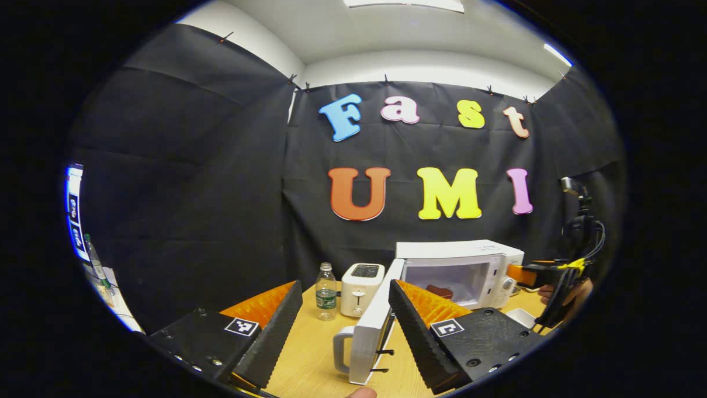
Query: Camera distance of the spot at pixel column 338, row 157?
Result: 0.92m
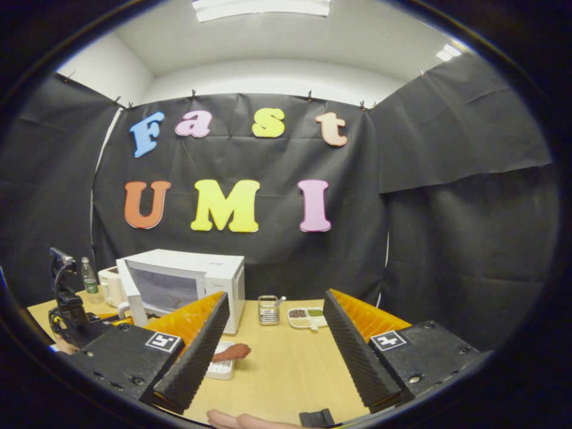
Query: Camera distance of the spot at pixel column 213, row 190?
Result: 0.97m
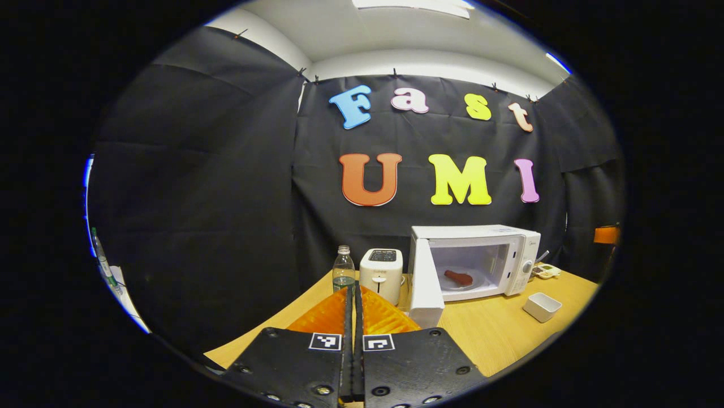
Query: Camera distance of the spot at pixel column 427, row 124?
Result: 0.82m
